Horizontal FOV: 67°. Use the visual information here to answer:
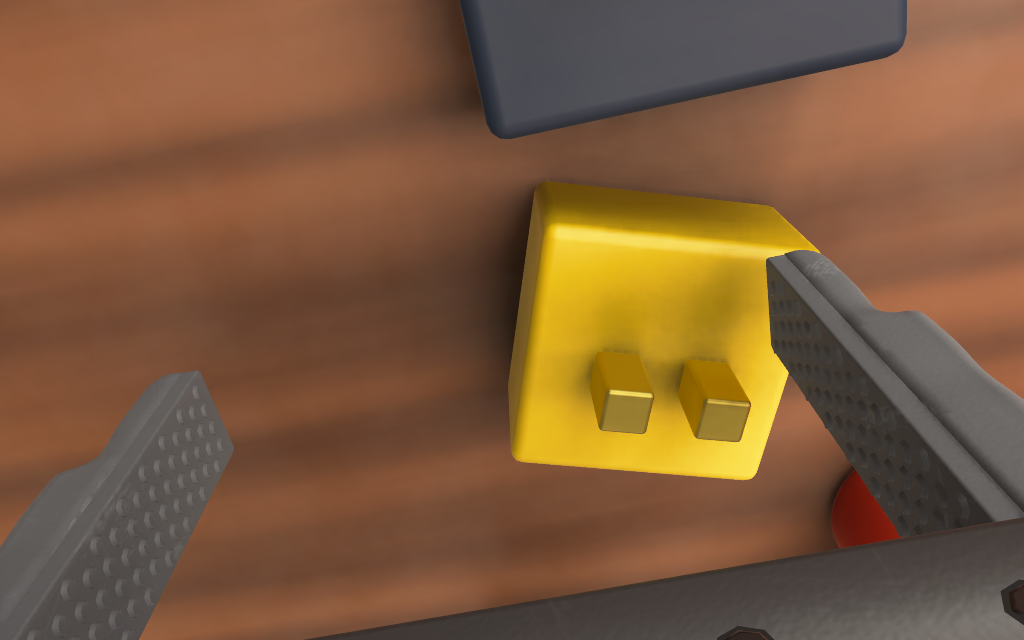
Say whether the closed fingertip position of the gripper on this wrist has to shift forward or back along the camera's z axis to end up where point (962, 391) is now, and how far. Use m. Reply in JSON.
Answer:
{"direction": "back", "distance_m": 0.056}

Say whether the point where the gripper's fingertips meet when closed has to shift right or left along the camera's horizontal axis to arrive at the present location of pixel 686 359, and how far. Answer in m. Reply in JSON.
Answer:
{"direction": "right", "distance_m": 0.043}

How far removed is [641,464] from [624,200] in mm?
62

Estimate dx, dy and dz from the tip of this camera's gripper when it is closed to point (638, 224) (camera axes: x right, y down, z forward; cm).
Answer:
(3.2, -2.8, 0.9)

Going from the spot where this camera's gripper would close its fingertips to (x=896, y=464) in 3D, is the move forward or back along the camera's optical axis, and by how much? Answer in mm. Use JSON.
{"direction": "back", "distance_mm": 52}

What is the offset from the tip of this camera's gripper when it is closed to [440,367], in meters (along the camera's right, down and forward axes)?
(-0.014, 0.005, 0.056)

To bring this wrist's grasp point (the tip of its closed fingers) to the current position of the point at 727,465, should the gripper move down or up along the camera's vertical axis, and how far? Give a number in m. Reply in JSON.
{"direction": "down", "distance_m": 0.027}

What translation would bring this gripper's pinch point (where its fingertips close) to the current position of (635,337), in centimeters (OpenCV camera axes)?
(3.2, -0.4, 1.4)

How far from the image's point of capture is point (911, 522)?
0.327 feet

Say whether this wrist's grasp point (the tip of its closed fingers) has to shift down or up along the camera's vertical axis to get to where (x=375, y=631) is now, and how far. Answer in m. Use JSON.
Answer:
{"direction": "down", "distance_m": 0.019}

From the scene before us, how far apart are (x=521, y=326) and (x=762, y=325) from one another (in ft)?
0.18

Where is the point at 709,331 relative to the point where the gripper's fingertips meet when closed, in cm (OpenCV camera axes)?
(4.8, -0.5, 1.4)

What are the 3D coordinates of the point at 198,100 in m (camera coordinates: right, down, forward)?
(-0.072, -0.050, 0.176)

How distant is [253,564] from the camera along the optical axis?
0.780 feet

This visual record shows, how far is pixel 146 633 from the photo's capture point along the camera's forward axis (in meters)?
0.25

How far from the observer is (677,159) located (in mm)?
185

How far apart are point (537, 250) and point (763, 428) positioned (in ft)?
0.22

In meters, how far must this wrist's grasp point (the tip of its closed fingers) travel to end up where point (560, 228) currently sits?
0.03

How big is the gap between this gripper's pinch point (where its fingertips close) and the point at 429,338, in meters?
0.06

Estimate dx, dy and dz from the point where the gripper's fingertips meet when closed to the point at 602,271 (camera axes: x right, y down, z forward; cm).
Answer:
(2.4, -1.8, 0.7)
